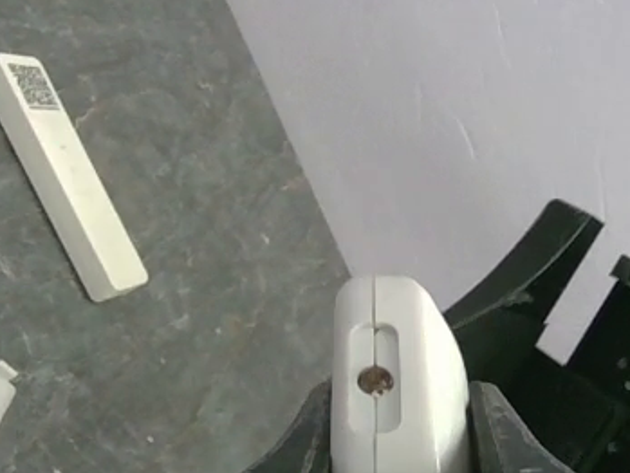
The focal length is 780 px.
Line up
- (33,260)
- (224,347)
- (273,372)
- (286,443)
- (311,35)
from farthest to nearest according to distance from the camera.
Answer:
(311,35) → (273,372) → (224,347) → (33,260) → (286,443)

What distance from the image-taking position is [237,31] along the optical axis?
2.789 feet

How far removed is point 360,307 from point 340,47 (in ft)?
2.52

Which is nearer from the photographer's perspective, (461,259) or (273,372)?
(273,372)

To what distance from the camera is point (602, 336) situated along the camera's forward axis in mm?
264

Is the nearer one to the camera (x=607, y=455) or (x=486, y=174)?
(x=607, y=455)

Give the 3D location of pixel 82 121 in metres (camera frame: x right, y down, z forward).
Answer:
(-0.150, -0.074, 0.544)

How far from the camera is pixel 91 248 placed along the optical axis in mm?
462

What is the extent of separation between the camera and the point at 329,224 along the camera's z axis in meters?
0.87

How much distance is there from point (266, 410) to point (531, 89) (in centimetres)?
42.9

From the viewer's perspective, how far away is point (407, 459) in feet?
0.34

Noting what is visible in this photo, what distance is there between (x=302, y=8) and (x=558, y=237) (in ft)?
2.18

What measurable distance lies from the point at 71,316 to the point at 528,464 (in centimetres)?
39.1

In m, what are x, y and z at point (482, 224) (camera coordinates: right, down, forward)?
(0.177, -0.012, 0.807)

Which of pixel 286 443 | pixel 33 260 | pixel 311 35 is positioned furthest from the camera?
pixel 311 35

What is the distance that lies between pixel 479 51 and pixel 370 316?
73.0cm

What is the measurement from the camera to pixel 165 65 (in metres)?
0.68

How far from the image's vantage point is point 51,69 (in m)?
0.54

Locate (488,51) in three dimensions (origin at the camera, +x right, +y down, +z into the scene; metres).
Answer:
(0.179, -0.188, 0.797)

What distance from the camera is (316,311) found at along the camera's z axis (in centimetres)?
71.4

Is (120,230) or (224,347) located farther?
(224,347)

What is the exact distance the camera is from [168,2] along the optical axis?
2.417 feet

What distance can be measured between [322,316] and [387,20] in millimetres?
330
